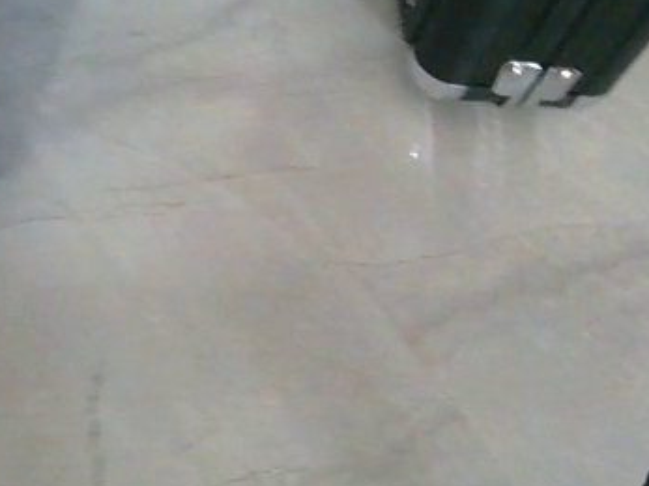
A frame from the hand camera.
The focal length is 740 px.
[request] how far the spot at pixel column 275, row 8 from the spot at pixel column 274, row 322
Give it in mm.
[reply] 113 mm.
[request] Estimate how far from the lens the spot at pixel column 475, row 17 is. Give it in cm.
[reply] 19.7 cm.
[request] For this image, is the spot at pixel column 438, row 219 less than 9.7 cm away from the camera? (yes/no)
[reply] No.
